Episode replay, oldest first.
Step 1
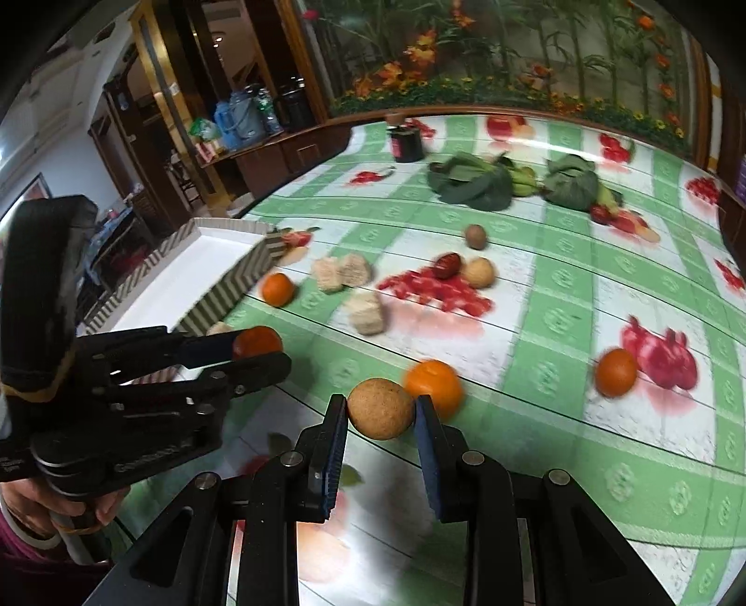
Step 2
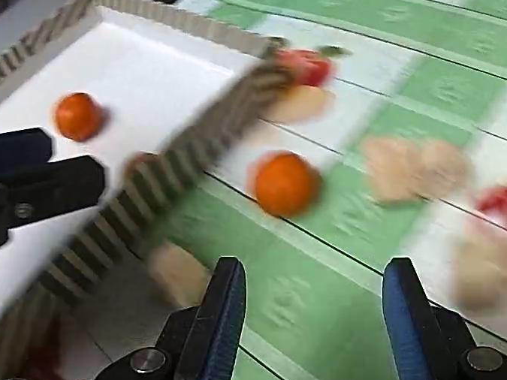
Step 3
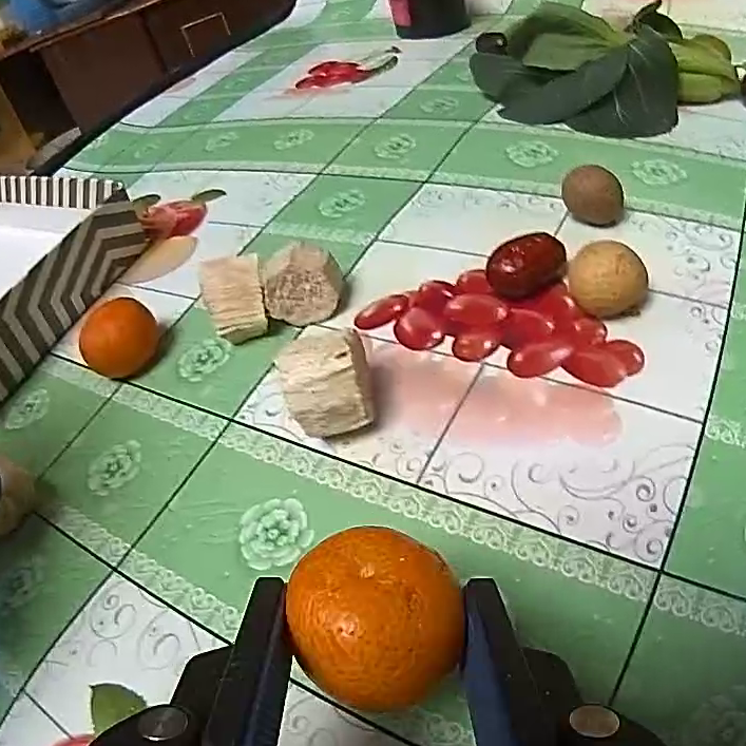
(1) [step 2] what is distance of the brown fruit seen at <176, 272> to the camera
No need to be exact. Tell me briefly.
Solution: The camera is 182 mm from the brown fruit seen at <176, 272>.
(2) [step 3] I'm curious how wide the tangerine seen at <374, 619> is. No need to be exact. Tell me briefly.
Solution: Looks like 30 mm.
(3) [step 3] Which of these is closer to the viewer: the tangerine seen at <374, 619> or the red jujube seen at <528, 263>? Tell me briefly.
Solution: The tangerine is closer to the camera.
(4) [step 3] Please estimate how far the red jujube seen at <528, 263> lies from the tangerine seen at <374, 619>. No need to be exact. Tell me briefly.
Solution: About 137 mm.
